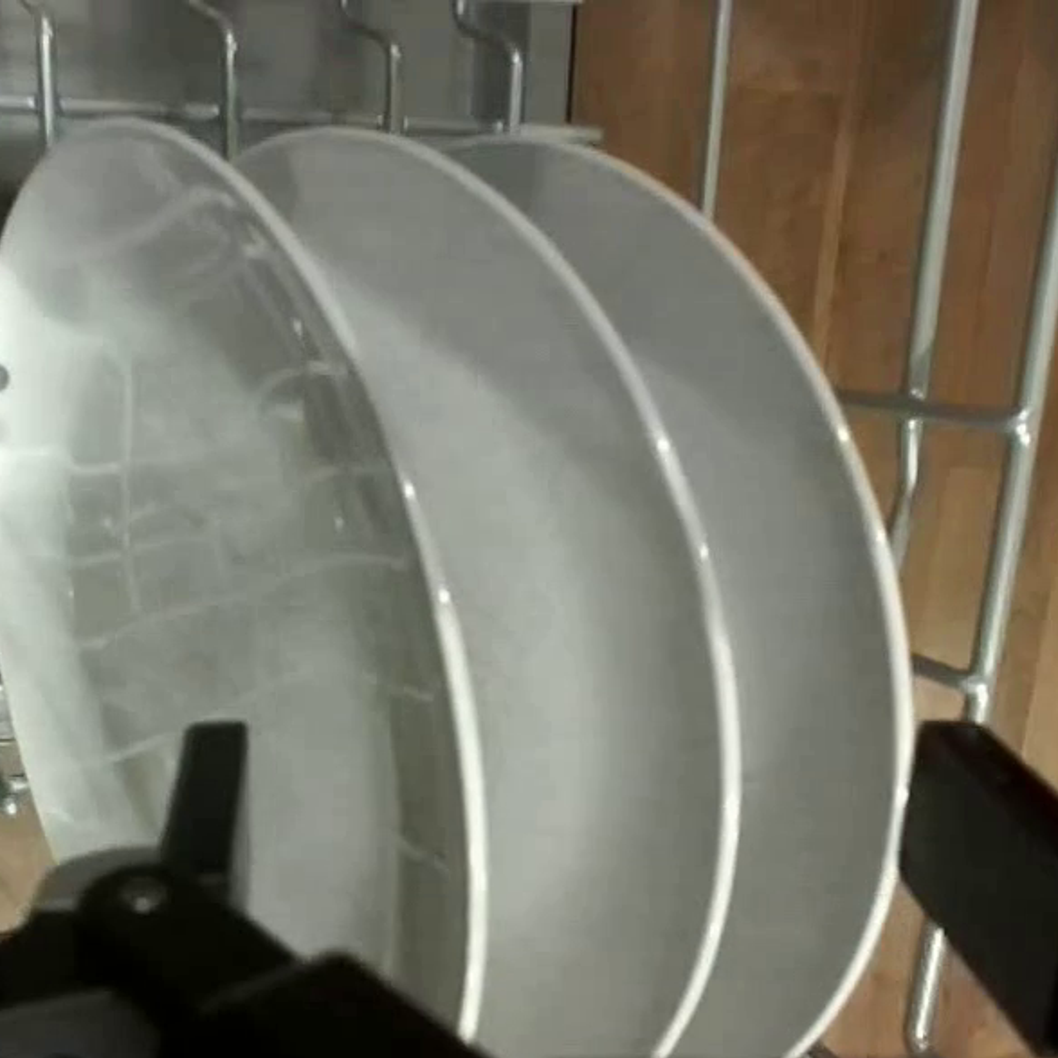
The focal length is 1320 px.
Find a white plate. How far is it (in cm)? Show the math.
Position in the image: (730, 366)
Opposite edges: (622, 164), (834, 1014)
Size in the image = √((834 − 622)² + (1014 − 164)²) = 876 px
Physical size ≈ 14.3 cm
Depth = focal length × physical size ÷ size in the image = 1320 × 14.3 ÷ 876 = 21.5 cm
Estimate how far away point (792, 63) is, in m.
1.035
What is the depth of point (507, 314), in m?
0.208
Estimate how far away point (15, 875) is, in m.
0.990
